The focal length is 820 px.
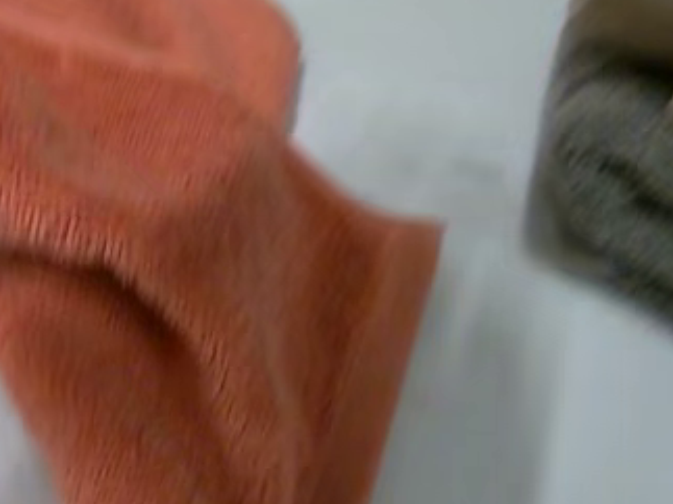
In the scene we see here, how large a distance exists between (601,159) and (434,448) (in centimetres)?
9.7

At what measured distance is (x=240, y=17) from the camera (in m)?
0.343

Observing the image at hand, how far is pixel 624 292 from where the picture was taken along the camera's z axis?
11.30 inches

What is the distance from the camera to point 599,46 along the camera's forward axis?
28.4cm

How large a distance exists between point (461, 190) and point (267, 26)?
4.31 inches

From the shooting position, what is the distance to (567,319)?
27.5 centimetres

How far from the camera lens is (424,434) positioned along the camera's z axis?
0.229 m

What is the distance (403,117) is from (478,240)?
70 millimetres

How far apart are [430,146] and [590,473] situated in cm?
13.8

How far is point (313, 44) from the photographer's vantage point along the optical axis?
361 millimetres

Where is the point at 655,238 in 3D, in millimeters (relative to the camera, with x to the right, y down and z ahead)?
(93, -5, 257)

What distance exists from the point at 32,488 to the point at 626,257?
189 millimetres

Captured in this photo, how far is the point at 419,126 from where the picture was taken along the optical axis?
33.4cm

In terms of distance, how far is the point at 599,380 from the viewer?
0.260 m

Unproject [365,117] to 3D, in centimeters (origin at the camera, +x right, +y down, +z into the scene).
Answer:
(1.1, -5.4, 32.9)

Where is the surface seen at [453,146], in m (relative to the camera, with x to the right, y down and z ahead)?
(0.045, -0.042, 0.330)

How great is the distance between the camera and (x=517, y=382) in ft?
0.822
